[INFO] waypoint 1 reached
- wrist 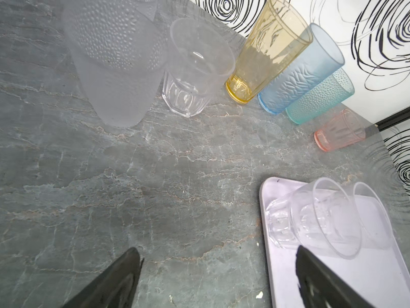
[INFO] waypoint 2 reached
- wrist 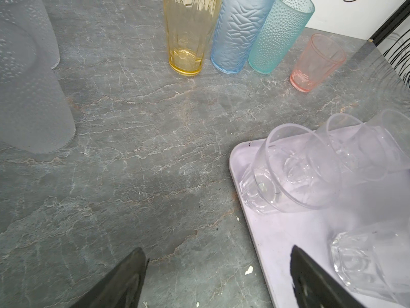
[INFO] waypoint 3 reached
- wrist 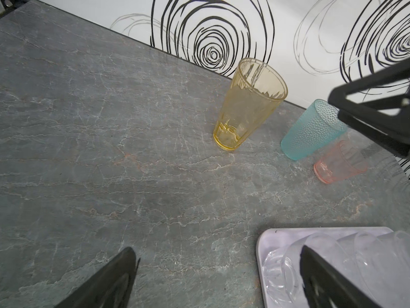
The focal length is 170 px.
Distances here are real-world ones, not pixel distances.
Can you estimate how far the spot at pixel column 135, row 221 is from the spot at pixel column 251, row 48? 46.8 cm.
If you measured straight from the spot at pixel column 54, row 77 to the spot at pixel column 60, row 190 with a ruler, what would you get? 19.1 cm.
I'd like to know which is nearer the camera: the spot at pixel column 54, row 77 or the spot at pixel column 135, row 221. The spot at pixel column 135, row 221.
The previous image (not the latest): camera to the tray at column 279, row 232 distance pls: 21.8 cm.
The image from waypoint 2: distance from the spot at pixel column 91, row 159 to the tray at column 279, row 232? 25.0 cm.
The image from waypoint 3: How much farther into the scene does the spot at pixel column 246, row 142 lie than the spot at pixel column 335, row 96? 19.7 cm.
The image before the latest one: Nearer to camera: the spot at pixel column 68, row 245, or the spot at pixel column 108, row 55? The spot at pixel column 68, row 245.
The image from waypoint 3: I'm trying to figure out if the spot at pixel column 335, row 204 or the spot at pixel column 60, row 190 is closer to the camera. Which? The spot at pixel column 60, row 190.
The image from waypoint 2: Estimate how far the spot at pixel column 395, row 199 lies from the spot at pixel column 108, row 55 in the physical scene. 53.9 cm.
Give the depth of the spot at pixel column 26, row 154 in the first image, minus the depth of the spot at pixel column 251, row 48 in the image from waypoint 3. -28.4 cm.
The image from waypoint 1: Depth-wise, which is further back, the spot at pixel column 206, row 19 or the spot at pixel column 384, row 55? The spot at pixel column 384, row 55.
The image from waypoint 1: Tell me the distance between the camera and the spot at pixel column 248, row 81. 29.2 cm.
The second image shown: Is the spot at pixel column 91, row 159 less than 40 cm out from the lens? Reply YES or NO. YES.
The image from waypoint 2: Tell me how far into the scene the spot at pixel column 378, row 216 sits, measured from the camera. 25.7 cm.
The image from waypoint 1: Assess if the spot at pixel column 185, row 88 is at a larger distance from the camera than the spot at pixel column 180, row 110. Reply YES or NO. NO.
